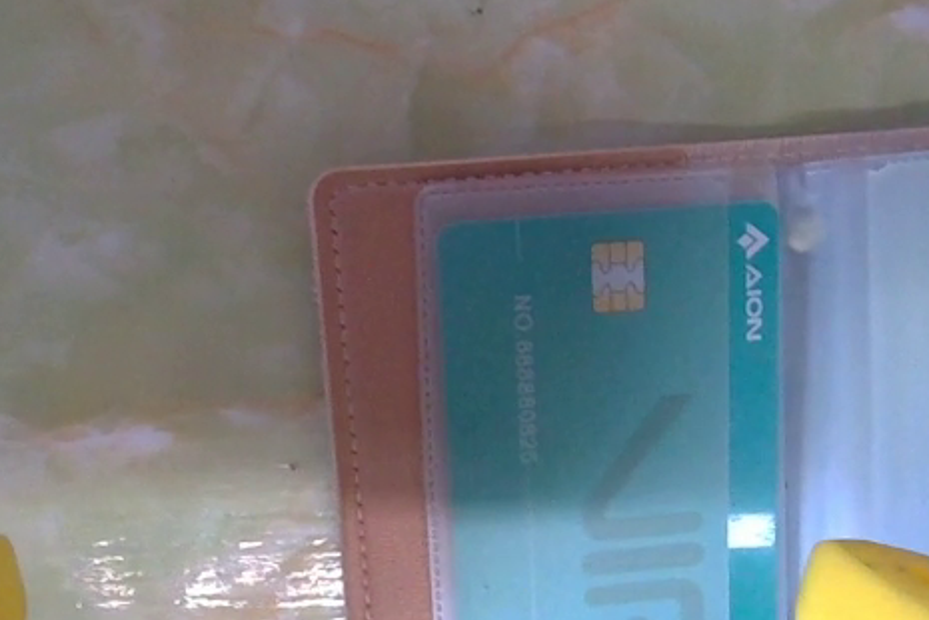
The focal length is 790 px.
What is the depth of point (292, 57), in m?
0.123
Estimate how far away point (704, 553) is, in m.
0.129
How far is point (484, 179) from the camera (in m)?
0.126
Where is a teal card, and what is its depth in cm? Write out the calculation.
Location: (610, 559)
Edge pixels: (443, 469), (777, 466)
Apparent size = sqrt((777 - 443)**2 + (469 - 466)**2) = 334 px
Real size ~ 5.5 cm
Distance from the camera = focal length * real size / apparent size = 790 * 5.5 / 334 = 13.0 cm
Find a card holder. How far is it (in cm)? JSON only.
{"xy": [854, 249], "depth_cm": 12.3}
